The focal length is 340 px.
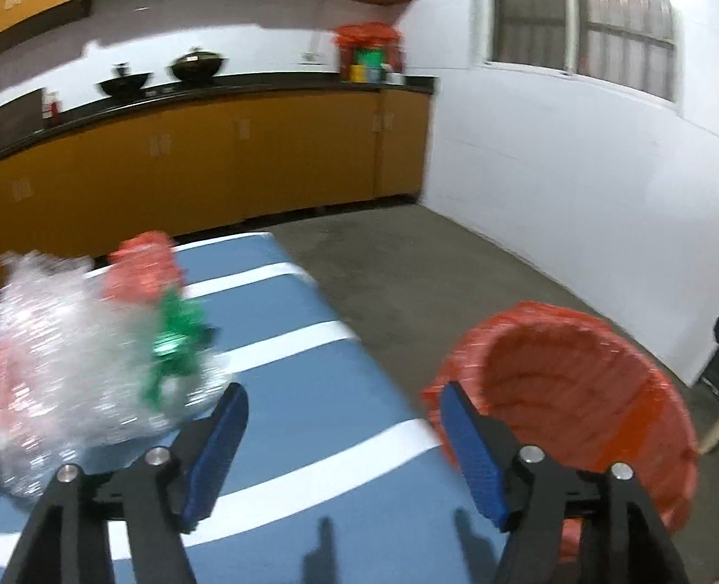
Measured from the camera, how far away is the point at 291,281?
38.2 centimetres

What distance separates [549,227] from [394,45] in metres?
1.532

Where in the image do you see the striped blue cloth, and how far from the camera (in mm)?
(325, 440), 212 mm

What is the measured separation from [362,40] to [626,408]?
2.256 m

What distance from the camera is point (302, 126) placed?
1.549m

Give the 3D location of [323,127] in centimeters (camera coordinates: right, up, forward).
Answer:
(-18.0, 85.7, 160.8)

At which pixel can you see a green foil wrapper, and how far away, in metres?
(178, 347), 0.223 metres

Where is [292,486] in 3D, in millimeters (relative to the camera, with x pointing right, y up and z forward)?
(-40, -119, 179)

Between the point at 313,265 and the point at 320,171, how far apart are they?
615mm

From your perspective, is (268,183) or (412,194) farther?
(412,194)

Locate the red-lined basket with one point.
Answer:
(639,386)

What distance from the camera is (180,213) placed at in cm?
145.9

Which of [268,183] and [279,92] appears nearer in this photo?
[279,92]

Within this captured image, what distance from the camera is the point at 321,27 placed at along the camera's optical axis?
5.653 feet

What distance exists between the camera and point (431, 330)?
3.638ft

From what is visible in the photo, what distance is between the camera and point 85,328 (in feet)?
0.576

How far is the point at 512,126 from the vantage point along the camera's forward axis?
55.38 inches

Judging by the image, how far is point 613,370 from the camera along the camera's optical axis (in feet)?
1.032

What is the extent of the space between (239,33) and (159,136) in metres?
0.943

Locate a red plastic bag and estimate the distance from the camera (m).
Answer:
(144, 270), 0.274 m

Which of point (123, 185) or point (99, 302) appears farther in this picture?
point (123, 185)
